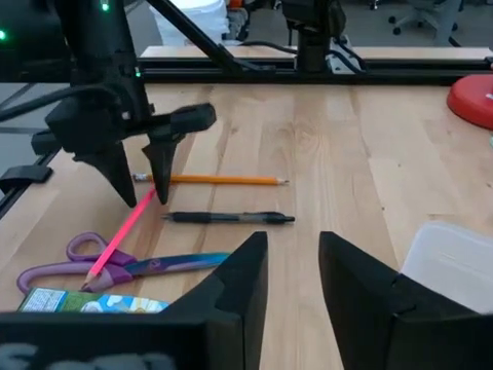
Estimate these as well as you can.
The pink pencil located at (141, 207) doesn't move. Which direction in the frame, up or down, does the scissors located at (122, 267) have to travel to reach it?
up
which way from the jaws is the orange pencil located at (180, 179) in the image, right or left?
left
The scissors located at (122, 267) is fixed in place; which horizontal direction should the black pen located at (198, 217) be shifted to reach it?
left
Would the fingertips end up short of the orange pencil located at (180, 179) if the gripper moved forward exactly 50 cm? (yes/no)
no
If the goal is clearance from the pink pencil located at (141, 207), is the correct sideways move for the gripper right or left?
right
